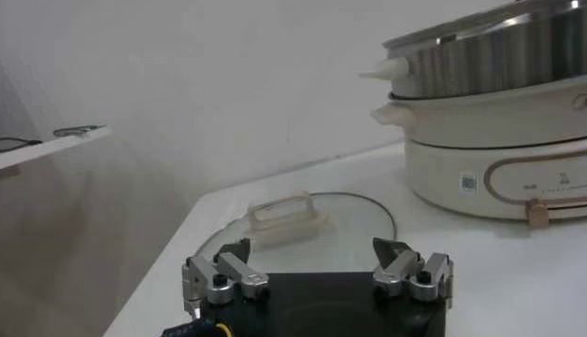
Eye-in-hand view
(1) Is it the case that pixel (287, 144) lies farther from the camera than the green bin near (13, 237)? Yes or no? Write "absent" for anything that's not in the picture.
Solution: absent
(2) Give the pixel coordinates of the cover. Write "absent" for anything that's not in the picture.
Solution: (303, 235)
